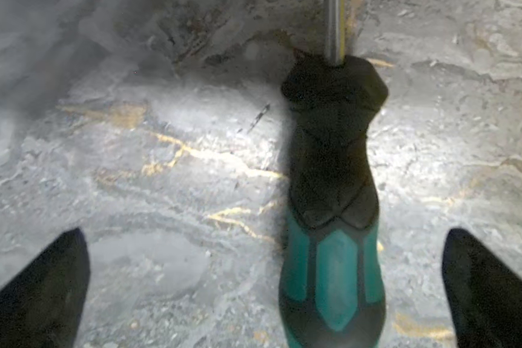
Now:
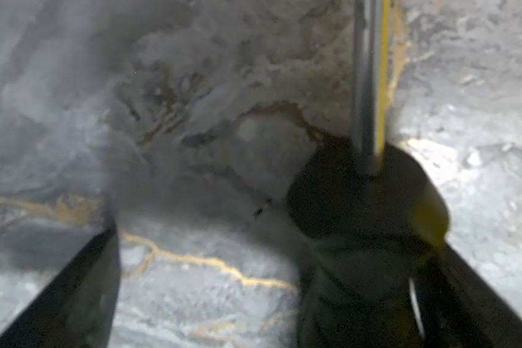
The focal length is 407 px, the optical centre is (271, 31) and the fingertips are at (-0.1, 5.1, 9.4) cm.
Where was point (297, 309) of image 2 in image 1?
[288, 194]
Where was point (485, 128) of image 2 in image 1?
[417, 49]
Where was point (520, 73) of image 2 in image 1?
[438, 8]
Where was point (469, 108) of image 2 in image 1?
[405, 34]
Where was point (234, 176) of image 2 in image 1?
[242, 87]
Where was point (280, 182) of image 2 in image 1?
[275, 90]
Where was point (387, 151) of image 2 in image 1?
[348, 56]
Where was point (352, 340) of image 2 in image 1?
[327, 177]
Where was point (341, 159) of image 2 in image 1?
[316, 60]
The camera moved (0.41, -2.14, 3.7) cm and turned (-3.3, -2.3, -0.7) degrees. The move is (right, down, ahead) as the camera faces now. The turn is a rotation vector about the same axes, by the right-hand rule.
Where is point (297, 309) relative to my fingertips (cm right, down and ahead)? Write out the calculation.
In image 1: (288, 194)
Lens distortion: small
Corrected for the turn = (288, 194) rotated by (3.3, 2.3, 0.7) degrees = (302, 168)
Disparity in y = 168 - 309 = -141 px
Pixels from centre = 168 - 31 = 137 px
Depth = (focal length * move down - pixels from centre * move ahead) / disparity = (407 * (-2.14) - 137 * 3.7) / (-141) = (-870.98 - 506.9) / (-141) = -1377.88 / (-141) = 9.8 cm
Right of the camera: about 0.6 cm
Down from the camera: about 6.3 cm
From the fingertips = (right, down, depth) - fingertips = (0.6, 6.3, 9.8) - (-0.1, 5.1, 9.4) = (0.7, 1.2, 0.4) cm
Between the fingers? maybe
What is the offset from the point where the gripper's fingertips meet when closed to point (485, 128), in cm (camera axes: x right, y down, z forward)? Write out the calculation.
In image 1: (417, 49)
Lens distortion: small
Corrected for the turn = (417, 49) rotated by (3.3, 2.3, 0.7) degrees = (435, 28)
Disparity in y = 28 - 128 = -100 px
Pixels from centre = 28 - 31 = -3 px
Depth = (focal length * move down - pixels from centre * move ahead) / disparity = (407 * (-2.14) - (-3) * 3.7) / (-100) = (-870.98 - (-11.1)) / (-100) = -859.88 / (-100) = 8.6 cm
Right of the camera: about 4.5 cm
Down from the camera: about 1.9 cm
From the fingertips = (right, down, depth) - fingertips = (4.5, 1.9, 8.6) - (-0.1, 5.1, 9.4) = (4.6, -3.2, -0.8) cm
Between the fingers? no
